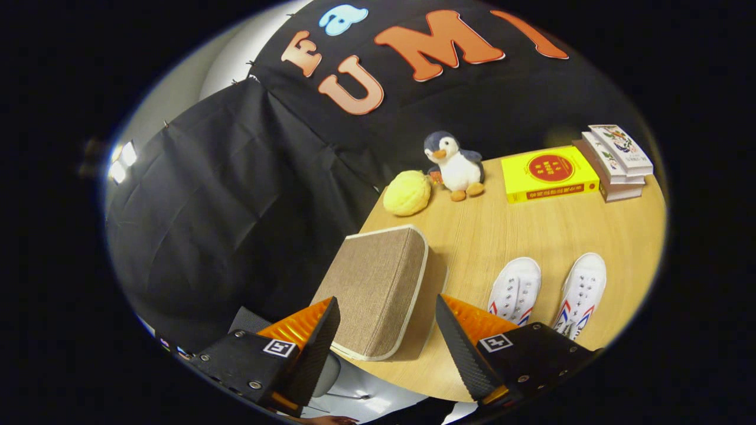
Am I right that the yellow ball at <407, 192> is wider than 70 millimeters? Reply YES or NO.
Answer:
YES.
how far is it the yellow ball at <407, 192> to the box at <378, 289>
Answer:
408 millimeters.
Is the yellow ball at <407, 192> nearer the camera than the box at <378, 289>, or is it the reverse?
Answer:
The box.
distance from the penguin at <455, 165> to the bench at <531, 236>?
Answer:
313 millimeters.
